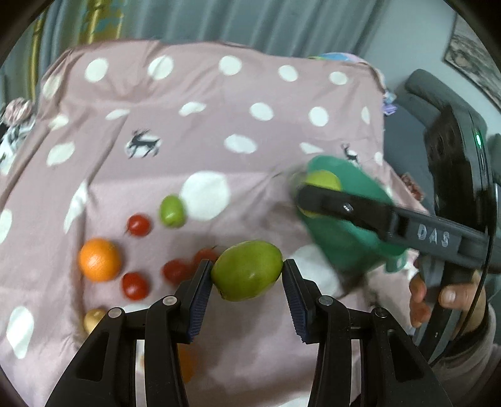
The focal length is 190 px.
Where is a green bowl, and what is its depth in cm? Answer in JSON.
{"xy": [348, 231], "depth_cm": 19.1}
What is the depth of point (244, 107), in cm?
48.7
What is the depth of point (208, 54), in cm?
40.0
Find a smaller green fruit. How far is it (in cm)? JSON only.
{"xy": [171, 210], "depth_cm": 20.9}
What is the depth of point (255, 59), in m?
0.465
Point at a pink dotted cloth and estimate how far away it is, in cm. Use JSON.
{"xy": [194, 131], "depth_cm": 37.0}
